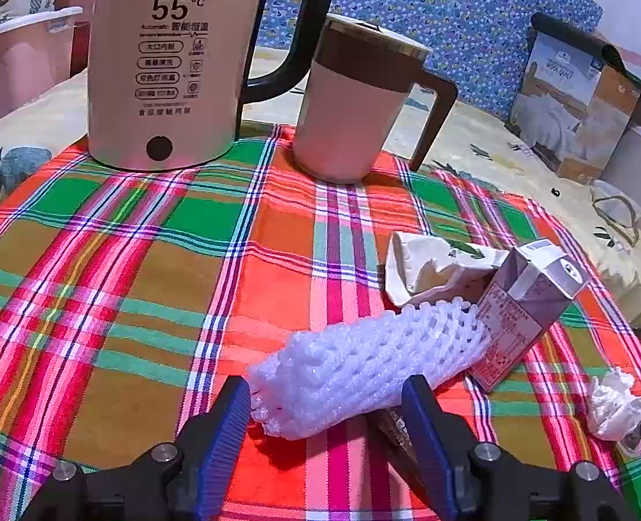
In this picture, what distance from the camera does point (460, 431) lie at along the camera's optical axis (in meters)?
0.080

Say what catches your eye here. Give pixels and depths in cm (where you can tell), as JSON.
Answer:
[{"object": "kettle", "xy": [170, 59], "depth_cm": 20.0}, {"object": "foam net sleeve", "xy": [362, 369]}, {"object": "milk carton", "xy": [527, 316], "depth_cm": 13.5}]

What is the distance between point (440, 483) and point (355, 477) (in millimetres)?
62

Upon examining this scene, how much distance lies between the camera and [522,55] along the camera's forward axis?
114.9cm

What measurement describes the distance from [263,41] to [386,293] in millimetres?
1241

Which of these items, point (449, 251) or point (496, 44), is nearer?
point (449, 251)

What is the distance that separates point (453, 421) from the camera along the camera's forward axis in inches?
3.32

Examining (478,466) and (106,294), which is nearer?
(478,466)

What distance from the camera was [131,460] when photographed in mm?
100

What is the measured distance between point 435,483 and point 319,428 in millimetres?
47

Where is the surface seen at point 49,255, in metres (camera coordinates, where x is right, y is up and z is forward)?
(-0.151, 0.007, 0.158)

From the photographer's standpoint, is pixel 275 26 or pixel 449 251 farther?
pixel 275 26

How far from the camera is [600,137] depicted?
38.30 inches

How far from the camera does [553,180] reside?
0.931 m

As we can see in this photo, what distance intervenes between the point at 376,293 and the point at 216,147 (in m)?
0.180

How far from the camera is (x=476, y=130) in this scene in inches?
41.81

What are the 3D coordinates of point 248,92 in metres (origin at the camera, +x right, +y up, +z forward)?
(-0.065, 0.153, 0.295)

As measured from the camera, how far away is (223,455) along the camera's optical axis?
0.265ft
